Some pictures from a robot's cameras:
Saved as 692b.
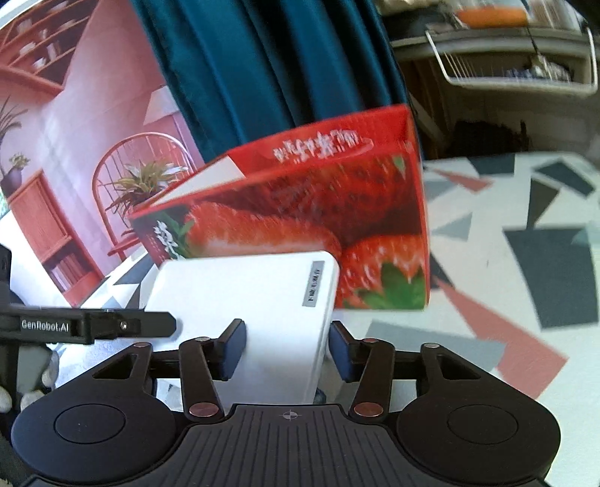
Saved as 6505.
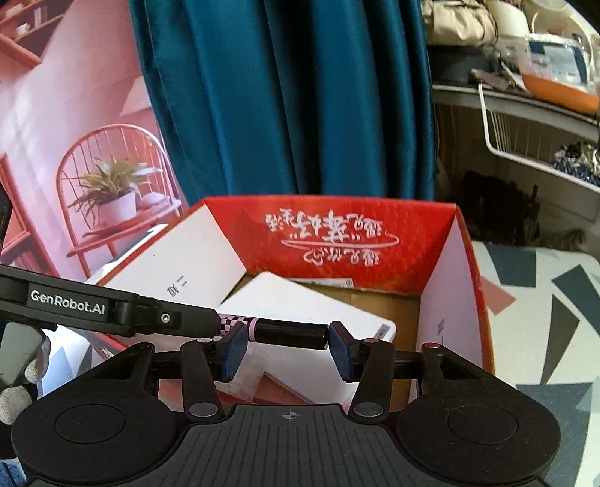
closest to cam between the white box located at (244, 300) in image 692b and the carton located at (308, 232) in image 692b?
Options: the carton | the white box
the white box
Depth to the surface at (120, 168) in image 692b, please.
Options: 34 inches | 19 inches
34 inches
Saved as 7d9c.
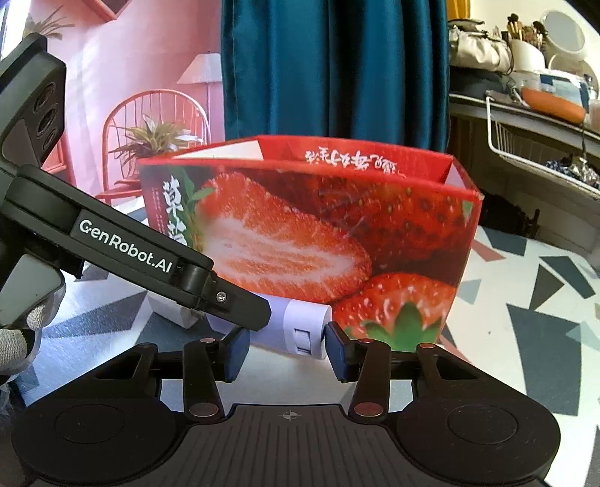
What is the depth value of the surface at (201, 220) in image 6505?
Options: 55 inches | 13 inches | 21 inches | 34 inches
13 inches
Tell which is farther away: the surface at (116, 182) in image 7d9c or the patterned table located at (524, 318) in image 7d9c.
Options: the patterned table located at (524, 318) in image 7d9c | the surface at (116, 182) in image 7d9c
the surface at (116, 182) in image 7d9c
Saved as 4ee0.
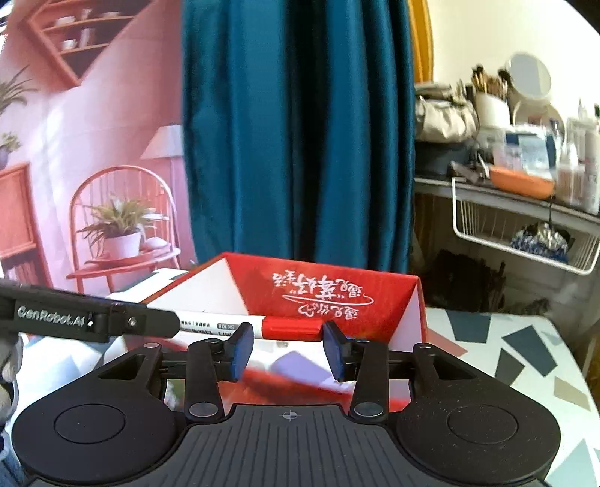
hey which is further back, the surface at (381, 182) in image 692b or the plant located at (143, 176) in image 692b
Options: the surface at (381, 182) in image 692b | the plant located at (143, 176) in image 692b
the plant located at (143, 176) in image 692b
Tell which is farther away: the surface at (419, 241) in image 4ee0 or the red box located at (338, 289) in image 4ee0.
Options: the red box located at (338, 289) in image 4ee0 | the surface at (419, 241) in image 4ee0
the surface at (419, 241) in image 4ee0
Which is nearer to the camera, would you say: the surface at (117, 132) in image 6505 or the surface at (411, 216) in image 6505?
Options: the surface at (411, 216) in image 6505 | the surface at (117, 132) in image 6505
the surface at (411, 216) in image 6505
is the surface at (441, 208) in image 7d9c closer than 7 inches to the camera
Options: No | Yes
Yes
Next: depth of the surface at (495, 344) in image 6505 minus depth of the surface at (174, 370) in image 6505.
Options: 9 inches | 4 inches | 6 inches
6 inches
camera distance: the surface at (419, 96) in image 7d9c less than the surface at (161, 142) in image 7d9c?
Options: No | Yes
Yes
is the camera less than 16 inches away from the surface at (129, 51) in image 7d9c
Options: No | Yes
No
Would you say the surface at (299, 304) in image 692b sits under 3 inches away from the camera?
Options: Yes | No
No
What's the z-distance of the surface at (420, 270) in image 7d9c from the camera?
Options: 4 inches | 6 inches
6 inches
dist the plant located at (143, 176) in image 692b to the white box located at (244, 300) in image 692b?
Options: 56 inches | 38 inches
38 inches
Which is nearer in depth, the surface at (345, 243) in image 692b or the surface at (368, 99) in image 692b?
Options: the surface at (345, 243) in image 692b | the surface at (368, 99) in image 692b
the surface at (345, 243) in image 692b
